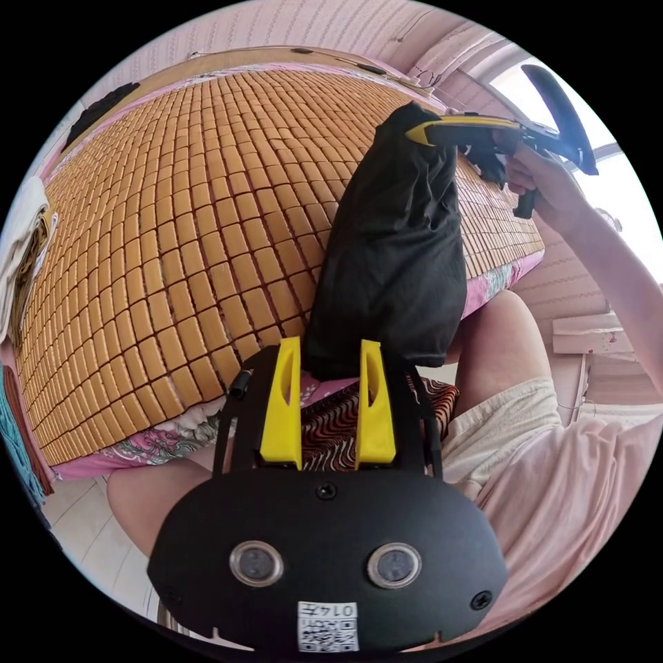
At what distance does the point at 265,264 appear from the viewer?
18.3 cm

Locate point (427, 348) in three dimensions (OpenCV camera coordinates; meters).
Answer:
(0.112, 0.013, 0.217)

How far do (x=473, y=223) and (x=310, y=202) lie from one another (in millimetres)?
352

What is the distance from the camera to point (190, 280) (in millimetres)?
159

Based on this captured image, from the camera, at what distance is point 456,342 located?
15.93 inches

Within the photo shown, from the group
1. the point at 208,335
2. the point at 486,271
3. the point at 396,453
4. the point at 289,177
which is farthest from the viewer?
the point at 486,271

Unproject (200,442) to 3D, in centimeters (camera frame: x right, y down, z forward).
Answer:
(-15.4, 12.0, 17.2)

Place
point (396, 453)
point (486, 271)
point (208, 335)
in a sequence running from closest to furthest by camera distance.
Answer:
point (396, 453)
point (208, 335)
point (486, 271)

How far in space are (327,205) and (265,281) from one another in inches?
4.94

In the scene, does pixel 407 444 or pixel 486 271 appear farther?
pixel 486 271

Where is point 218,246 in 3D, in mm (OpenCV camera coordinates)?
(-121, -96, 169)

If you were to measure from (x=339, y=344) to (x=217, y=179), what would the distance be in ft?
0.83

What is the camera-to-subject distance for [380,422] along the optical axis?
0.07m

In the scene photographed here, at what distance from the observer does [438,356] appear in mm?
234

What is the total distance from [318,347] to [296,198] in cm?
18.0

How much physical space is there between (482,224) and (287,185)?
16.71 inches

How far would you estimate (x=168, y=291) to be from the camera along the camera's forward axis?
15.1 cm

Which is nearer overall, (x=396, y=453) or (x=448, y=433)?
(x=396, y=453)

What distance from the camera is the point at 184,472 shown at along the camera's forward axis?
17.7 cm

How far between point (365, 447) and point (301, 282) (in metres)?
0.17

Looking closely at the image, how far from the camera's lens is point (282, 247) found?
189 mm

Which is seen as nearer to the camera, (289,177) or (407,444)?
(407,444)

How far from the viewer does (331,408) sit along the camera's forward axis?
37.5 centimetres
